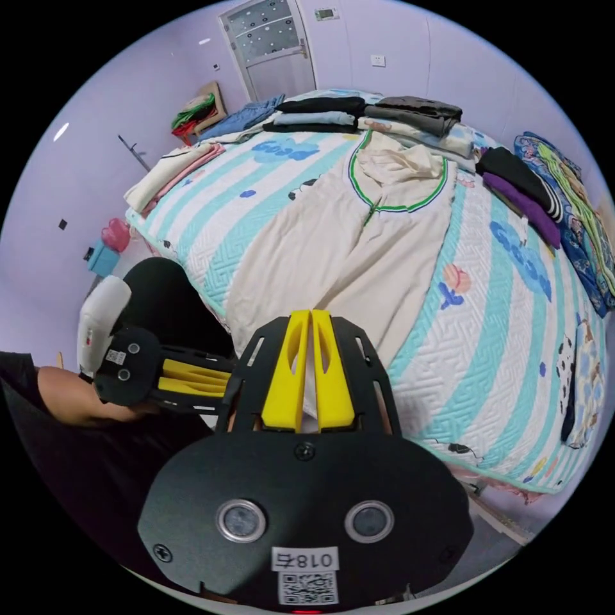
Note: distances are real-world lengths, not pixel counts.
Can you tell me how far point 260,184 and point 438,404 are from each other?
0.54 meters

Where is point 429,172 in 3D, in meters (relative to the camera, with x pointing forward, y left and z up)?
(0.278, -0.281, 0.321)

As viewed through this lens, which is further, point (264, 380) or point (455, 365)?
point (455, 365)

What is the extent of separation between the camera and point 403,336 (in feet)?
0.68

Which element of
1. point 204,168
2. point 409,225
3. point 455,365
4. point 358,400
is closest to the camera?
point 358,400

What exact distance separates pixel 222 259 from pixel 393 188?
0.36 m

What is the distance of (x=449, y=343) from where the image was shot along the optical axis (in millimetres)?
193

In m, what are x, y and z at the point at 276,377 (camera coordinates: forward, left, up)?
(0.074, 0.013, -0.027)

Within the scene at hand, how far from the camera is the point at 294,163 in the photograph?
38.3 centimetres

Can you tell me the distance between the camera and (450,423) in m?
0.18

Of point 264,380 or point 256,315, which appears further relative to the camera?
point 256,315

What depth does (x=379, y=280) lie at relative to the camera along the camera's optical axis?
0.753 feet

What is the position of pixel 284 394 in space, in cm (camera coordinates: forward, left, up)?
(6.7, 0.9, -3.2)

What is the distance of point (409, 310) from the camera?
212 millimetres

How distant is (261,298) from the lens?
10.68 inches

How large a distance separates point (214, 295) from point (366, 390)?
0.32 metres

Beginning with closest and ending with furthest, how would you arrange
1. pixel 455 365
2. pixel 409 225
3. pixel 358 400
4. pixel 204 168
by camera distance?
pixel 358 400, pixel 455 365, pixel 409 225, pixel 204 168

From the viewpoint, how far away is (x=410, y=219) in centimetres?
25.8

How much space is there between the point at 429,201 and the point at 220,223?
425 millimetres

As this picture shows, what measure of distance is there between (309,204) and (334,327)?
283 millimetres

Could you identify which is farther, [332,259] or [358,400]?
[332,259]

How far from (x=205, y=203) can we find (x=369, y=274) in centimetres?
42.0

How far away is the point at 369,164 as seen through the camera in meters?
0.32
